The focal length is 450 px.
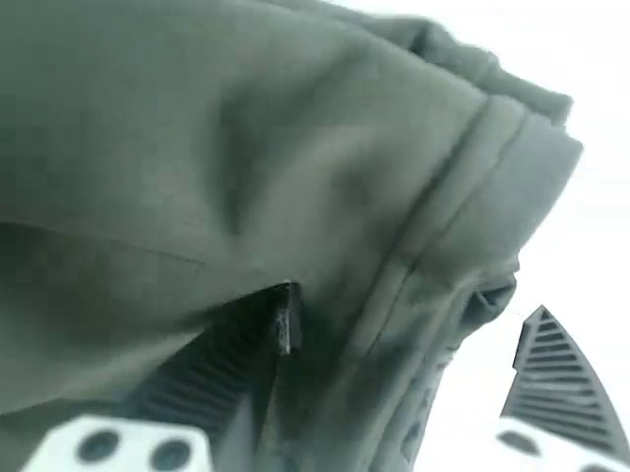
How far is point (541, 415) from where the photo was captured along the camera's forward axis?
82 millimetres

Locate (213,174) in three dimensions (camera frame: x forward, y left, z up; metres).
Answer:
(0.105, 0.023, 0.013)

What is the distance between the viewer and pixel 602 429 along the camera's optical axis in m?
0.078

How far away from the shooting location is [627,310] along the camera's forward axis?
0.128 m

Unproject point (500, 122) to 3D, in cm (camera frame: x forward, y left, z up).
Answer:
(9.9, -4.2, 2.4)

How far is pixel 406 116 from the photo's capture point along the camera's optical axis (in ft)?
0.328

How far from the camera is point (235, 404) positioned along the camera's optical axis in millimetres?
86

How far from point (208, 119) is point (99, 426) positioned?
65 mm

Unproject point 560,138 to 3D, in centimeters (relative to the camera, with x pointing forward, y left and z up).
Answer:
(10.1, -5.6, 2.0)

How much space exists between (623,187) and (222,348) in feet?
0.354

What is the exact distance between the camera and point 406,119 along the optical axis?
0.100 m

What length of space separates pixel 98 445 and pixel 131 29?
0.080m

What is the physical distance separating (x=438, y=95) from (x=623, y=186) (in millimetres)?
58

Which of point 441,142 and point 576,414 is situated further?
point 441,142

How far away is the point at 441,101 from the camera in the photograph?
0.327 ft

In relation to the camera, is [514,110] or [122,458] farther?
[514,110]

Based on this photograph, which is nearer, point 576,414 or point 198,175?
point 576,414

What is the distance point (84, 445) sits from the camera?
71 millimetres

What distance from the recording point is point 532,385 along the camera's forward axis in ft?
0.289
